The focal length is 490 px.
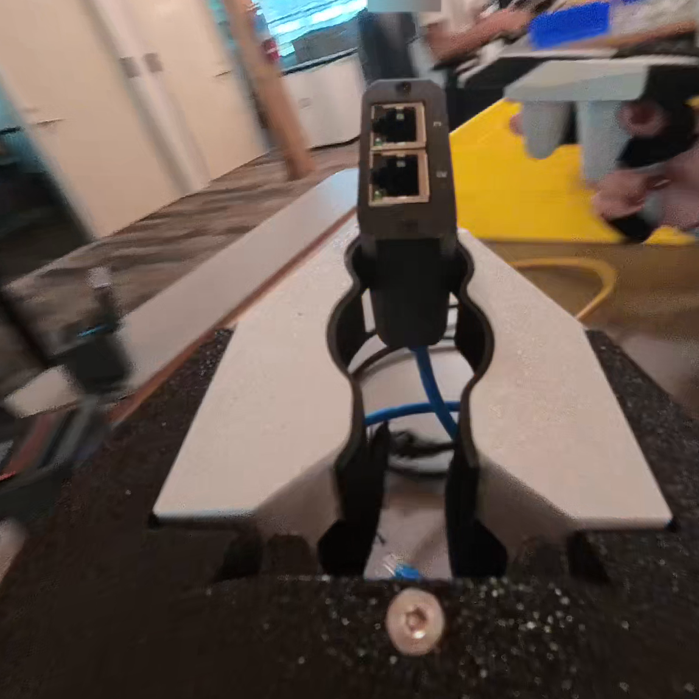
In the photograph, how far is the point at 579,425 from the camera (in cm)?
7.4

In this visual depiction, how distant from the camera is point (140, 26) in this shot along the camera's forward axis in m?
4.065

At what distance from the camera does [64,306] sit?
115.28 inches

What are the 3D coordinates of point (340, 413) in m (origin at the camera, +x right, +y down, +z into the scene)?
(-0.001, 0.009, 0.080)

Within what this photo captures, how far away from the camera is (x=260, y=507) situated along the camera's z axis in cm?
6.9

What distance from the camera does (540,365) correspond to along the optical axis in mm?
84

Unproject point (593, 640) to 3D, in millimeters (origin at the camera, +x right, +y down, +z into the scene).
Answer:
(25, 28, 50)

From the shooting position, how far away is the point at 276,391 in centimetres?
8.5

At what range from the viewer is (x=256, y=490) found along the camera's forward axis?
71 millimetres

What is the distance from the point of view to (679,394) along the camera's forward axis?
0.260 meters

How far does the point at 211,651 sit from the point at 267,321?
0.186 feet

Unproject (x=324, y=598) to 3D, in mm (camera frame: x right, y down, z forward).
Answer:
(-2, 25, 56)

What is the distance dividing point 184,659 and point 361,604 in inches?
0.68

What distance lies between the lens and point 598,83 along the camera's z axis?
0.641 ft
